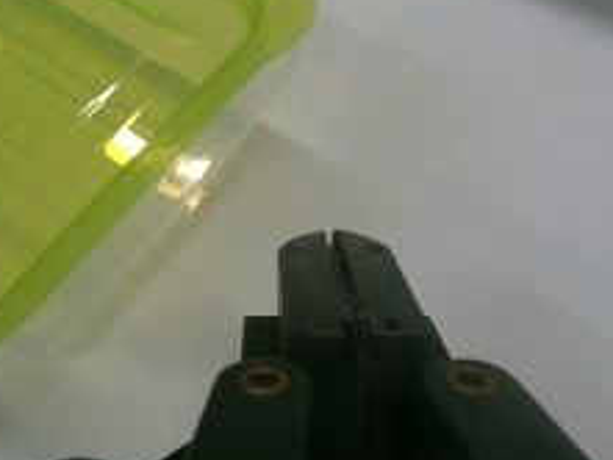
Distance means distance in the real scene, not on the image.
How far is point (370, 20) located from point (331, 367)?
0.141 m

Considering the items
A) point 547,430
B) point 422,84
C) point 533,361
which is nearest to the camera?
point 547,430

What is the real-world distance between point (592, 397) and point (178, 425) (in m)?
0.096

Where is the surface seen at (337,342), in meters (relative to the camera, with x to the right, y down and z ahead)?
(0.004, 0.015, 0.078)

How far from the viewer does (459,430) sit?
0.202ft

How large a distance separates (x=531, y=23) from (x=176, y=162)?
11.3 cm

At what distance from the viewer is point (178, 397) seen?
0.144 m

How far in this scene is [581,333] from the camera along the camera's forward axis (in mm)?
144

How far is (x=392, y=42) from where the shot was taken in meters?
0.186

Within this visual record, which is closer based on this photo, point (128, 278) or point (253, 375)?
point (253, 375)

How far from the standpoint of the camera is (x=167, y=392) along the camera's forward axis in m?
0.145

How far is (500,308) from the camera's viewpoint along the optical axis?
0.486ft

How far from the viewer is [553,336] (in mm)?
144

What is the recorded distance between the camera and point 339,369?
78 millimetres

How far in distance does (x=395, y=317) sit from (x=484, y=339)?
73 mm

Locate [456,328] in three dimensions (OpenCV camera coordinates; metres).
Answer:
(0.036, 0.024, 0.147)

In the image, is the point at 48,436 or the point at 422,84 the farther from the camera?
the point at 422,84

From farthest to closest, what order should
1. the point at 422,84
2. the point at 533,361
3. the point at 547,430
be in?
the point at 422,84 > the point at 533,361 > the point at 547,430

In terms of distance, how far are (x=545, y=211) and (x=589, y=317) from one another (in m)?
0.029

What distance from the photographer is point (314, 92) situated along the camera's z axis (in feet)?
0.593

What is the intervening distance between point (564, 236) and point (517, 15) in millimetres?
74

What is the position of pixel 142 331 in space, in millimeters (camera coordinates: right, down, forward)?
(-42, 26, 153)

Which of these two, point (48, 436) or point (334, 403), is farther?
point (48, 436)
